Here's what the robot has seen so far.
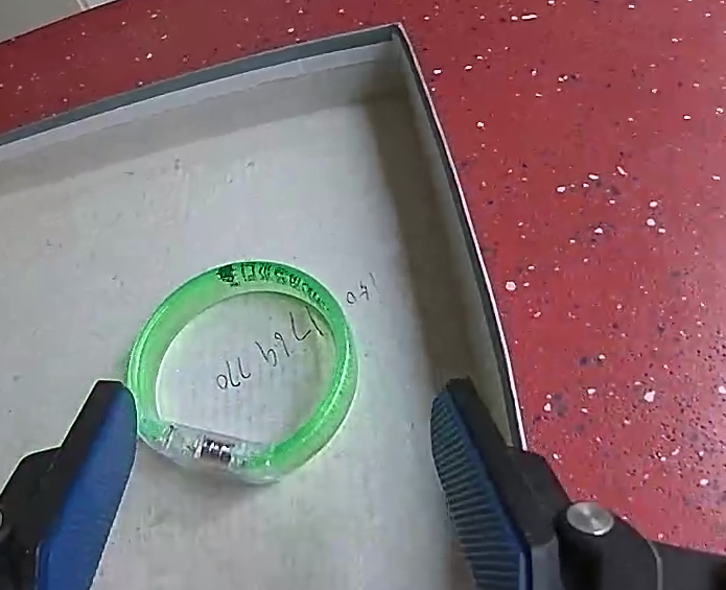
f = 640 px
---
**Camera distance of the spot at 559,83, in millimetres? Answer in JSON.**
{"estimate_mm": 256}

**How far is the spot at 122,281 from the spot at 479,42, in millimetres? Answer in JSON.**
{"estimate_mm": 190}

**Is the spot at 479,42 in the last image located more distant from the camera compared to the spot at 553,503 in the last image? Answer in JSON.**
{"estimate": true}

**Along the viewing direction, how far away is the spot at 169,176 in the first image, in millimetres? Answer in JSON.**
{"estimate_mm": 265}

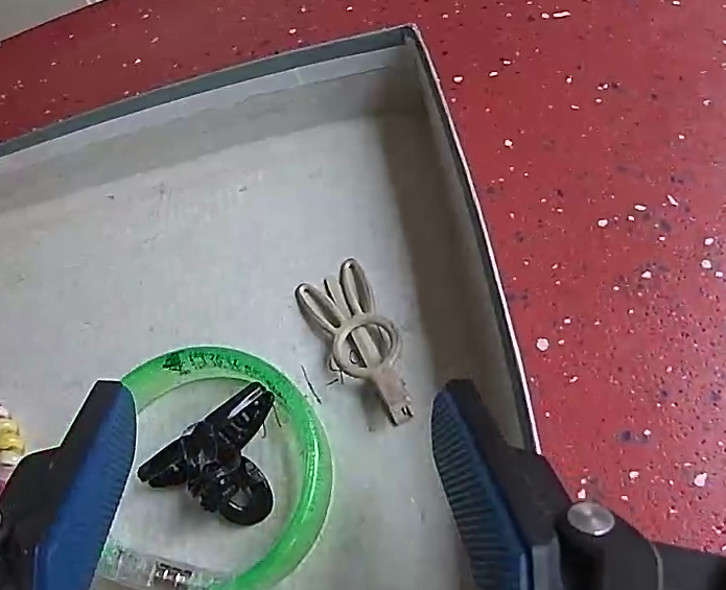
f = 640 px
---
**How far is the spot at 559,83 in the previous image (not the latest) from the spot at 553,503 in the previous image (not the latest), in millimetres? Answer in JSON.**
{"estimate_mm": 216}

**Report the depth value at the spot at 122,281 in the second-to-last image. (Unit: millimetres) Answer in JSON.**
{"estimate_mm": 239}

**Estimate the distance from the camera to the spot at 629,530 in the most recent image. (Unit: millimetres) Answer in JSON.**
{"estimate_mm": 78}

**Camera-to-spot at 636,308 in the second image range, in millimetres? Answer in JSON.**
{"estimate_mm": 176}

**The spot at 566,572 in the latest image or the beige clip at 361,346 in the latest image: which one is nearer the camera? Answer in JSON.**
{"estimate": "spot at 566,572 in the latest image"}

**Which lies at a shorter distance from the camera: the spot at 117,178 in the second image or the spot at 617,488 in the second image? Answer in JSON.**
{"estimate": "spot at 617,488 in the second image"}

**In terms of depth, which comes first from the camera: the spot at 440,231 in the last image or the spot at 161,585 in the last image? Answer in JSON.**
{"estimate": "spot at 161,585 in the last image"}

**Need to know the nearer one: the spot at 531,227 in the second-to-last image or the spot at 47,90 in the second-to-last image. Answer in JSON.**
{"estimate": "spot at 531,227 in the second-to-last image"}

